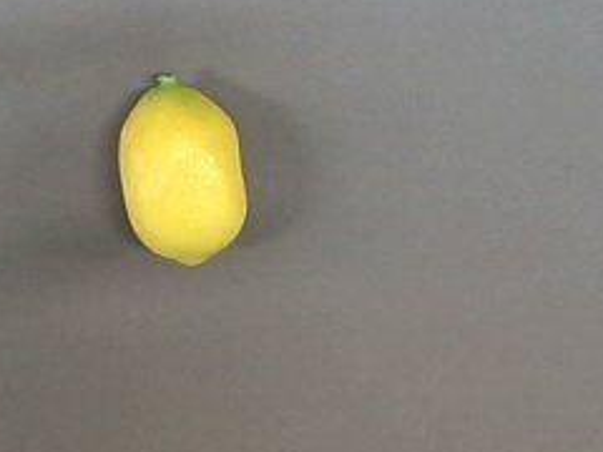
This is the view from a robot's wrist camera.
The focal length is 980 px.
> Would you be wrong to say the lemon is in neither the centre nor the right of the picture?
no
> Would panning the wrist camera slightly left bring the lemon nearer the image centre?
yes
